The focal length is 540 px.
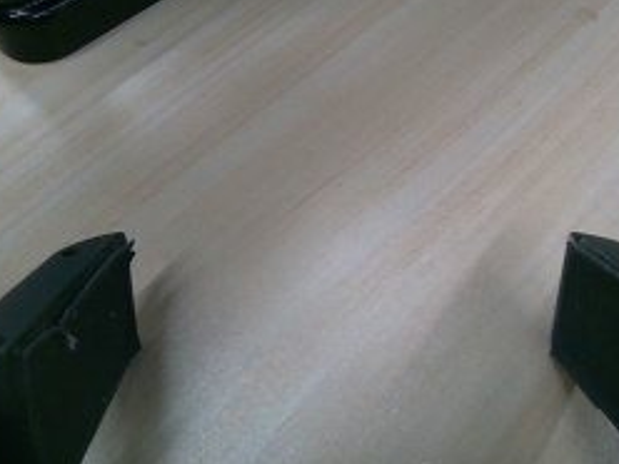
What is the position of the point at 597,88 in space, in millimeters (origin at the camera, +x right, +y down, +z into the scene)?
(71, -35, 134)

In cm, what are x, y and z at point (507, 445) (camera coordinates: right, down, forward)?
(3.4, 3.7, 9.5)

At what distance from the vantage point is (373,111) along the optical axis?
129 millimetres

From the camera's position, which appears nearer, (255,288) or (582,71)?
(255,288)

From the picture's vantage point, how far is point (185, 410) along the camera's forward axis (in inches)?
3.75

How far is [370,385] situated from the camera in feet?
0.32

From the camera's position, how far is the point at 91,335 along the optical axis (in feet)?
0.24

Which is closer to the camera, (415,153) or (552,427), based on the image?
(552,427)

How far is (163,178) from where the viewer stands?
0.388 feet

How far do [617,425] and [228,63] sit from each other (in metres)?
0.11

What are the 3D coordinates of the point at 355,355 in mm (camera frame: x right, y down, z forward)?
(9, 23, 101)

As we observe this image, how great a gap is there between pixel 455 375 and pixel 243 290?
0.04 m

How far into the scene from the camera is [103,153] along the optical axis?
121 mm

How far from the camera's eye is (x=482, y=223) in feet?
0.38

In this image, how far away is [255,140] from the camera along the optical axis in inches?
4.88

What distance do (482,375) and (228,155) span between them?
0.229ft

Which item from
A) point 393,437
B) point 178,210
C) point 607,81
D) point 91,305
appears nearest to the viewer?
point 91,305

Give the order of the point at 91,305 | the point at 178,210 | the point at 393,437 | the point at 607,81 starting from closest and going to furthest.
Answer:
the point at 91,305, the point at 393,437, the point at 178,210, the point at 607,81

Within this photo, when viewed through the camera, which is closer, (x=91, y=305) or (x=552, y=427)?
(x=91, y=305)

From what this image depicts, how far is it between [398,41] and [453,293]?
70mm

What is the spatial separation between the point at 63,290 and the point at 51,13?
87 millimetres

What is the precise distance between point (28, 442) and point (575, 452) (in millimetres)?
86

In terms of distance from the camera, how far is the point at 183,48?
0.14m
